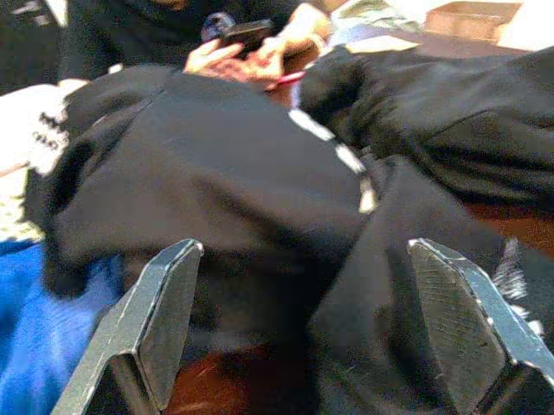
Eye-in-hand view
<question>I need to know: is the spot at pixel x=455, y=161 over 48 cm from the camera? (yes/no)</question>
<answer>No</answer>
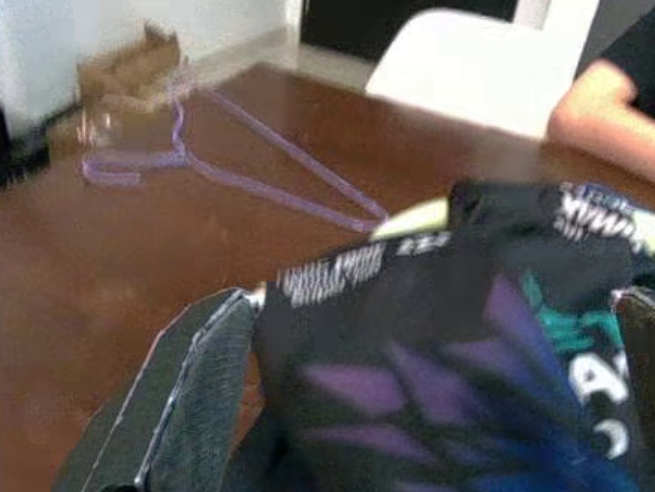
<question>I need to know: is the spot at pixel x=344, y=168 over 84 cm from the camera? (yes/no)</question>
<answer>No</answer>
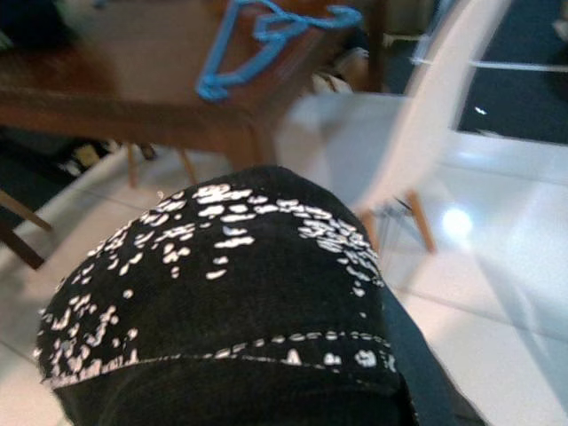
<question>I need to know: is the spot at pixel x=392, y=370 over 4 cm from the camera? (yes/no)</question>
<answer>Yes</answer>
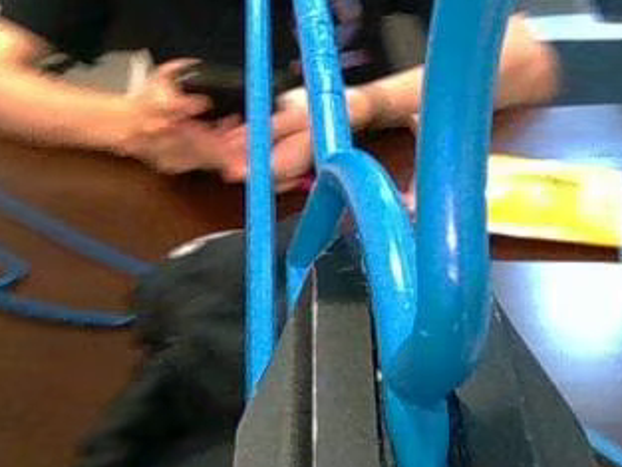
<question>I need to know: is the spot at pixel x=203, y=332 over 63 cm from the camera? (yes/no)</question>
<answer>No</answer>
